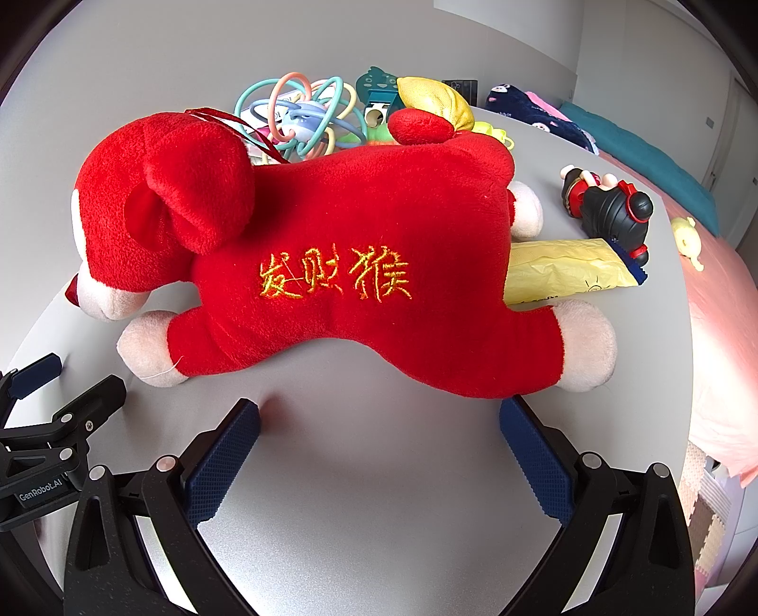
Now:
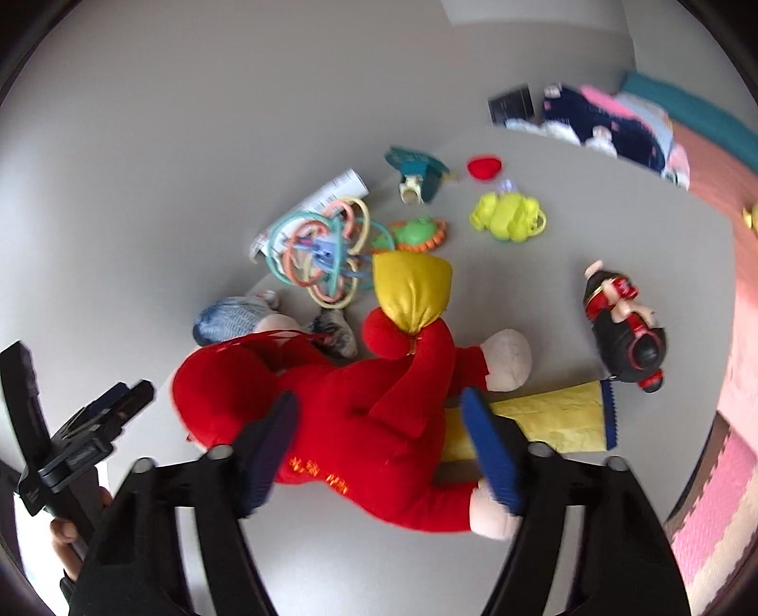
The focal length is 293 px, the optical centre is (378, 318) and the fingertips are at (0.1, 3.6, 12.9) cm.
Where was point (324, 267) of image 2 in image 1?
[303, 127]
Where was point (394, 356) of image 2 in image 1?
[434, 142]
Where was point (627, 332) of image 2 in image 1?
[618, 196]
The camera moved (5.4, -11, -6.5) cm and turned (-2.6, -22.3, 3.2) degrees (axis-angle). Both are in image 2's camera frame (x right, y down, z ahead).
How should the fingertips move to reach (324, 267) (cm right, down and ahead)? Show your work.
Match in image 1: (303, 127)
Lens distortion: too large to triangulate
Depth: about 25.5 cm
Right of the camera = (x - centre x) * depth / focal length = (324 - 378) * 25.5 / 293 = -4.7 cm
Down from the camera = (y - centre y) * depth / focal length = (267 - 318) * 25.5 / 293 = -4.4 cm
From the fingertips = (right, down, depth) - fingertips = (-4.7, -4.4, 25.5) - (0.1, 3.6, 12.9) = (-4.8, -8.0, 12.6) cm
If I closed now, would that point be between the fingertips? no
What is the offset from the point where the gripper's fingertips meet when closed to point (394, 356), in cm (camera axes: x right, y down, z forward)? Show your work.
Match in image 1: (434, 142)
Lens distortion: too large to triangulate
Depth: about 15.8 cm
Right of the camera = (x - centre x) * depth / focal length = (394 - 378) * 15.8 / 293 = 0.9 cm
Down from the camera = (y - centre y) * depth / focal length = (356 - 318) * 15.8 / 293 = 2.0 cm
From the fingertips = (right, down, depth) - fingertips = (0.9, 2.0, 15.8) - (0.1, 3.6, 12.9) = (0.8, -1.6, 2.9) cm
If I closed now, would that point be between the fingertips? no
